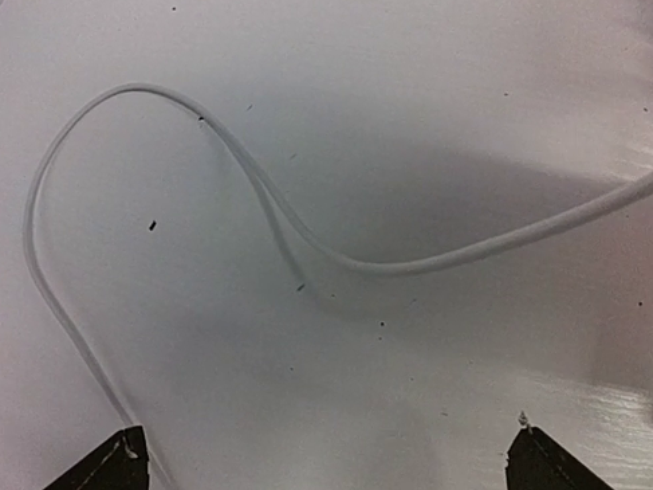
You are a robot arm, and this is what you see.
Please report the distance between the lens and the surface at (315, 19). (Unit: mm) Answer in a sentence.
The z-distance from the camera to the surface at (315, 19) is 191 millimeters.

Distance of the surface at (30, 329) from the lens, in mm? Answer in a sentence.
The distance from the camera to the surface at (30, 329) is 174 millimeters.

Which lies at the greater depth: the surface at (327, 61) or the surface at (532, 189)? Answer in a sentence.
Comparing how far the surface at (327, 61) and the surface at (532, 189) are from the camera, the farther is the surface at (327, 61).

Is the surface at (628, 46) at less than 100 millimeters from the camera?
no

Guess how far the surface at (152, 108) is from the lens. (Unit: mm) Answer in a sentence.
Relative to the camera, the surface at (152, 108) sits at a depth of 192 millimeters.

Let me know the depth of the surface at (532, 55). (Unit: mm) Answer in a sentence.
The surface at (532, 55) has a depth from the camera of 169 millimeters.

